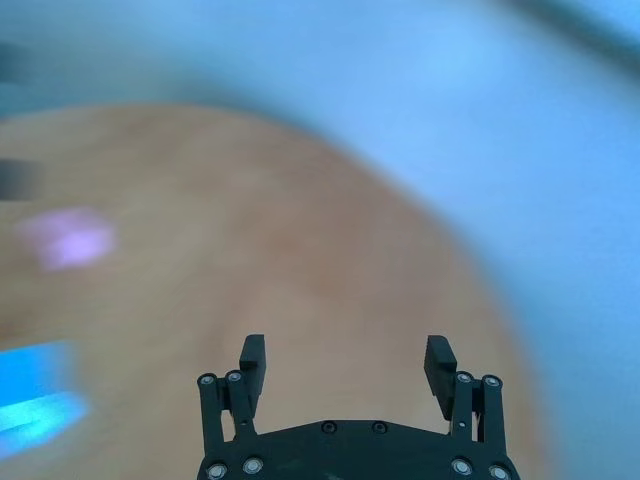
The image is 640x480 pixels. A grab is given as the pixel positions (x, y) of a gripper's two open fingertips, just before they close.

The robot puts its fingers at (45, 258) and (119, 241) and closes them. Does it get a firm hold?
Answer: Yes

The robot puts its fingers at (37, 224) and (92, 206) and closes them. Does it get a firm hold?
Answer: No

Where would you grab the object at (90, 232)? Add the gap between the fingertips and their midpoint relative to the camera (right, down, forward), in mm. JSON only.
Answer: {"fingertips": [[44, 247], [113, 229]], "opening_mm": 51, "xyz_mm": [-194, -3, 317]}

